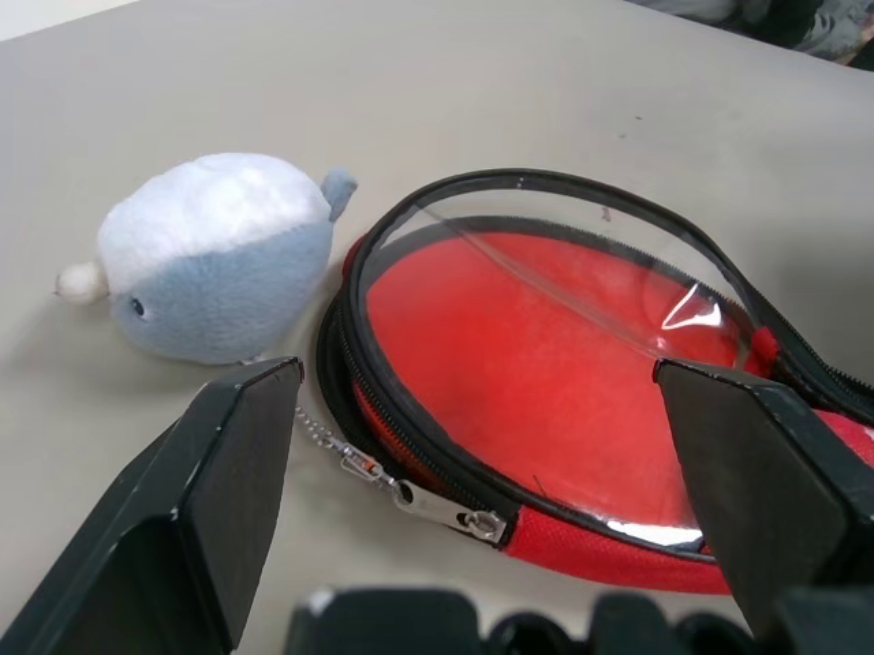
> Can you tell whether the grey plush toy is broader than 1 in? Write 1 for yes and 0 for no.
1
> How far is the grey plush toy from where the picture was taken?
6.4 in, roughly.
